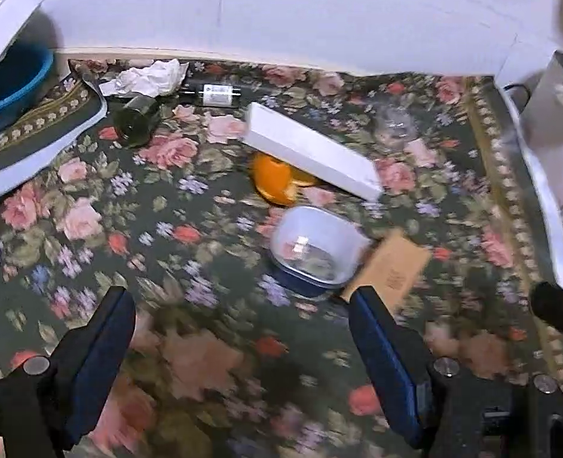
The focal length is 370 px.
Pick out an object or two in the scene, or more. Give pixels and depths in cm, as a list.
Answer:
- long white box (311, 157): 32.8 cm
- tub (317, 250): 27.6 cm
- floral cloth (182, 351): 24.6 cm
- crumpled white tissue (146, 78): 37.4 cm
- small dark bottle (209, 92): 40.2 cm

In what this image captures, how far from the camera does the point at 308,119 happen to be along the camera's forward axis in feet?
1.41

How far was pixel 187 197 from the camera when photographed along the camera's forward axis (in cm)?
32.9

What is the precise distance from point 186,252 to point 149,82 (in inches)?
8.41

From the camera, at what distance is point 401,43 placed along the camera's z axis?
1.389 ft

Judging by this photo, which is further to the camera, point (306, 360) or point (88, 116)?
point (88, 116)

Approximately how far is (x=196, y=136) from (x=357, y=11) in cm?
25.2

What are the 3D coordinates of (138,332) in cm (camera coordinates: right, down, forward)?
(-10.2, 7.7, 24.6)

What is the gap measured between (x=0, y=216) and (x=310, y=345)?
299mm

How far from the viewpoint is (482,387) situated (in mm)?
71

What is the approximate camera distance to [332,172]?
0.34 meters

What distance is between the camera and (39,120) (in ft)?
1.11

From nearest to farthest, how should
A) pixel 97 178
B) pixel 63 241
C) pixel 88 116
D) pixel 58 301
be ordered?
pixel 58 301 < pixel 63 241 < pixel 97 178 < pixel 88 116

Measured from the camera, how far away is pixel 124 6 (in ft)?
1.19

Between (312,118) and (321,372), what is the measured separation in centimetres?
29.8

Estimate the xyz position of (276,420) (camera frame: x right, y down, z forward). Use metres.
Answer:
(0.000, 0.132, 0.229)

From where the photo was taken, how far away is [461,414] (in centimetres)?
6.3

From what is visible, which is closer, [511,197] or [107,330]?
[107,330]
